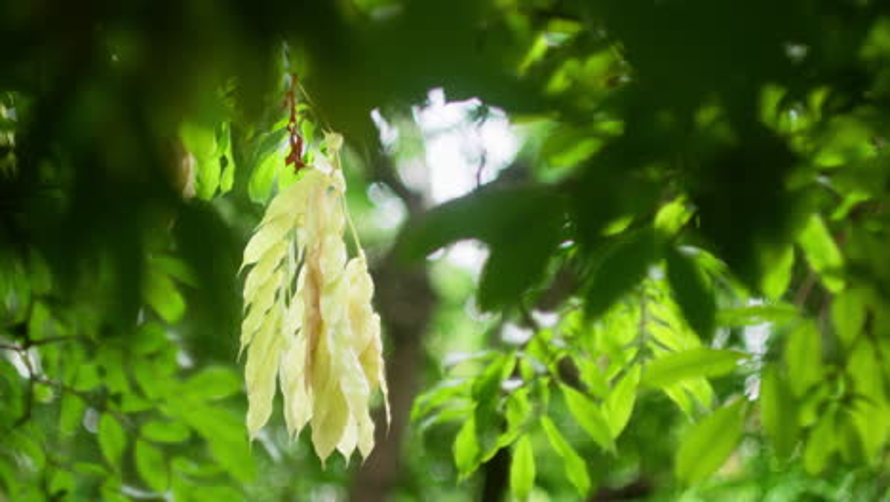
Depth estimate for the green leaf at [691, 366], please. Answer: approx. 54 inches
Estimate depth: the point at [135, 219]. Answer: approx. 32 inches
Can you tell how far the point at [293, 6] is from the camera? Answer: approx. 32 inches
